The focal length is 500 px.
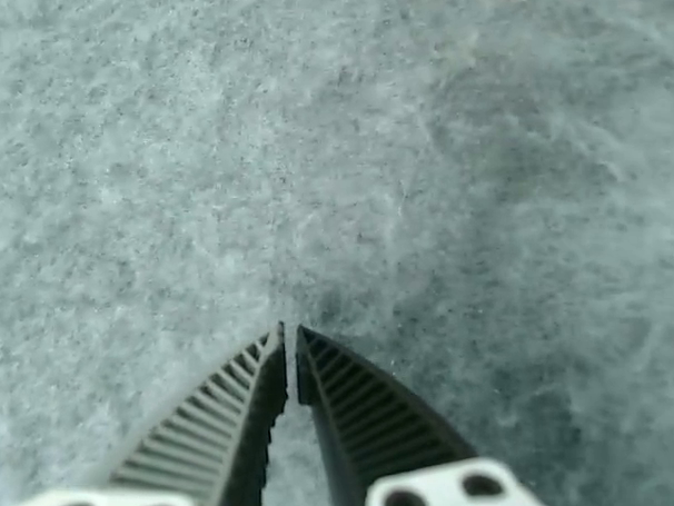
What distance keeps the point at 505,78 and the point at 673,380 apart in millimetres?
90

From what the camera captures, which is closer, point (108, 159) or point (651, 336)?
point (651, 336)

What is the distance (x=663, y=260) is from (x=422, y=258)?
0.060m

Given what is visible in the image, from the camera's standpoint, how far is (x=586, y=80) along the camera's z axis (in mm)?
140

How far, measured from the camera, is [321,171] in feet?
0.486

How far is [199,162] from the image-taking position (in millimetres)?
156

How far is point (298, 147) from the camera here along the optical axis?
0.151 metres

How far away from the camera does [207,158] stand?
0.156 m

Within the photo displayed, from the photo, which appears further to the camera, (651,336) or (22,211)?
(22,211)

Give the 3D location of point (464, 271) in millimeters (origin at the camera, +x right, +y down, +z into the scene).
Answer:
(34, 5, 135)

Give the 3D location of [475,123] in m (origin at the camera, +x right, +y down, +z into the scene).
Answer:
(0.039, -0.036, 0.143)

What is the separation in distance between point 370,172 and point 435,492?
94mm

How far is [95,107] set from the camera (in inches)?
6.63

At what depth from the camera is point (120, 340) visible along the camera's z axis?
14.8 centimetres

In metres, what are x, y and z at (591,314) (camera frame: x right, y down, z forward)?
(0.065, 0.016, 0.128)

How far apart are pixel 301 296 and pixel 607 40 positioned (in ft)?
0.365

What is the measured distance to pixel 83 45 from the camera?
0.175 m

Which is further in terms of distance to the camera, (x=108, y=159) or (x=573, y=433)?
(x=108, y=159)

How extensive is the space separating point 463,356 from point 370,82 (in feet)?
0.275

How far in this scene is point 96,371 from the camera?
0.485ft

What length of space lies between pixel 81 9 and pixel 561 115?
0.164 metres
